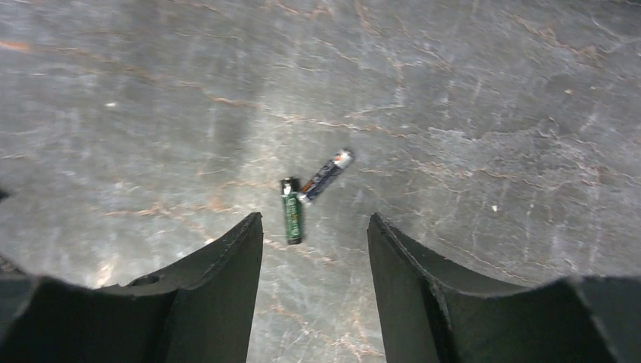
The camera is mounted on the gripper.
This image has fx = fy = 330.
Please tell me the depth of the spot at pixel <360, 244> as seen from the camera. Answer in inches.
approximately 8.3 inches

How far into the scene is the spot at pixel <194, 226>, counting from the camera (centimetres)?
approximately 23.3 centimetres

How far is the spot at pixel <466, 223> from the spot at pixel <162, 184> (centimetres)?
approximately 20.7 centimetres

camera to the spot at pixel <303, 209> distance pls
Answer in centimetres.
approximately 21.7 centimetres

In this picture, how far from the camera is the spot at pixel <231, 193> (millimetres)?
approximately 225 millimetres

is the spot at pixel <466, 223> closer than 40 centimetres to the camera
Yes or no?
yes

